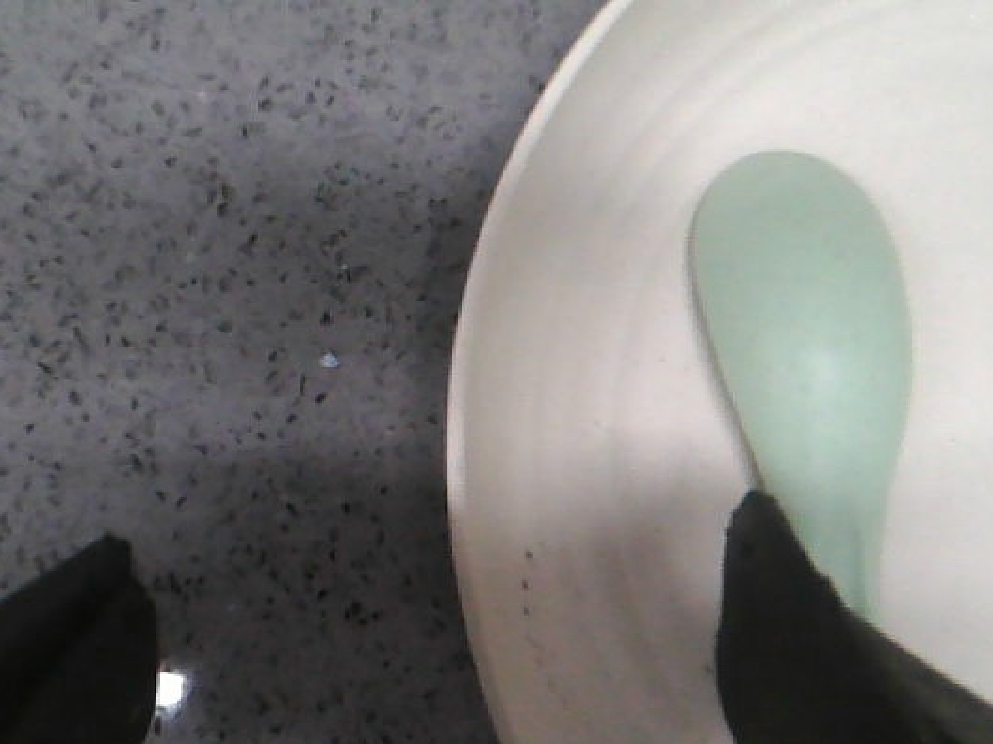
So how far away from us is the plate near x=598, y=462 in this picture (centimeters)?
16.7 centimeters
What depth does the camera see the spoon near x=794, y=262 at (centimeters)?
16.1 centimeters
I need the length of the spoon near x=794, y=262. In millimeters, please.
76 millimeters
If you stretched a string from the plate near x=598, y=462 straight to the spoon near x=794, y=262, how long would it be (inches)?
1.9 inches
